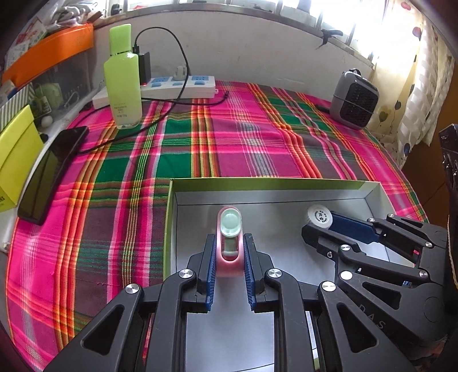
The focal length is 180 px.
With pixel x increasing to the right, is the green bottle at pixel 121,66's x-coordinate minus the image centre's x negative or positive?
Negative
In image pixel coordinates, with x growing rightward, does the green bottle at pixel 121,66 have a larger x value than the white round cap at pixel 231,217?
No
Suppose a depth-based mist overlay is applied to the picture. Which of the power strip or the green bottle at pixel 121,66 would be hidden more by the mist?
The power strip
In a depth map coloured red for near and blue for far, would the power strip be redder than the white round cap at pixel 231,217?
No
